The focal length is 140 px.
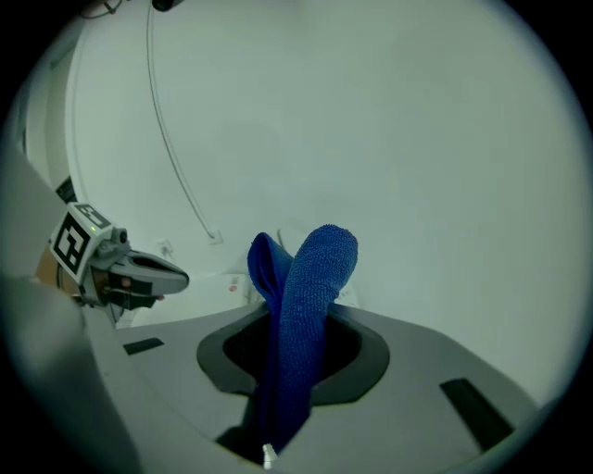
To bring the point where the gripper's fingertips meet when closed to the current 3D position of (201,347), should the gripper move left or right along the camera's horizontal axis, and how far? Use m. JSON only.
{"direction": "left", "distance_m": 0.032}

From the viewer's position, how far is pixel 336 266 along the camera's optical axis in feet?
0.315

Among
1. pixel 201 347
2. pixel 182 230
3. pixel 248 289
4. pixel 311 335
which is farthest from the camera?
pixel 182 230

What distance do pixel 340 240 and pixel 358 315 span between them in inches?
2.13

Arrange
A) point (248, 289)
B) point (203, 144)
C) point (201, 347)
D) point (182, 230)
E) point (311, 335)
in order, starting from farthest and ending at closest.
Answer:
1. point (182, 230)
2. point (203, 144)
3. point (248, 289)
4. point (311, 335)
5. point (201, 347)

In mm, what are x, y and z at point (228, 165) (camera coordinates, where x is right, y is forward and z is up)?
(-339, 617, 346)

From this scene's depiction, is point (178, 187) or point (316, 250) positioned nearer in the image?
point (316, 250)

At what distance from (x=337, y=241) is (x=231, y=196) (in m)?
0.731

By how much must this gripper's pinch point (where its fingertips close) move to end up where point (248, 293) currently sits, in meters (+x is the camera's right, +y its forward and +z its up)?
(-0.128, 0.263, -0.116)

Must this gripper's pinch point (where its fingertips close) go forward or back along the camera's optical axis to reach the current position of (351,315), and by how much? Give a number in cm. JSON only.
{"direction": "back", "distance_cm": 3.5}

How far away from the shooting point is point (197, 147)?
527 millimetres

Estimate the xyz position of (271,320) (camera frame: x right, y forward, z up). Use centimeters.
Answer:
(-1.6, 8.4, -5.8)

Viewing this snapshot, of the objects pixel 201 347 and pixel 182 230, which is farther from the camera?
pixel 182 230

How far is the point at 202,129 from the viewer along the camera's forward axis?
49.4cm

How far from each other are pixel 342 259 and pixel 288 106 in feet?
2.696

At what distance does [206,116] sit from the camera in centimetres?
47.0

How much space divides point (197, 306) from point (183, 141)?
0.722 meters

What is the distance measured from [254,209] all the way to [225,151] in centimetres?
34.1

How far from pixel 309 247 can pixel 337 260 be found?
0.023m

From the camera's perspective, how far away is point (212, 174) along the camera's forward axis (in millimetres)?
610

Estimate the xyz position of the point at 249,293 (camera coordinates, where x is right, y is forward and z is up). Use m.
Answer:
(-0.134, 0.375, -0.169)

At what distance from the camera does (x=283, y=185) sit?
0.761 meters

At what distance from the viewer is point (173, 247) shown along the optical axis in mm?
692

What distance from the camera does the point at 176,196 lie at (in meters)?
0.588

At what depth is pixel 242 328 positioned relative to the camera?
0.205 feet

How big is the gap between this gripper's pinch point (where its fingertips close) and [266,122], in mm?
784

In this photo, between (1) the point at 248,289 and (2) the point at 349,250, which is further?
(1) the point at 248,289
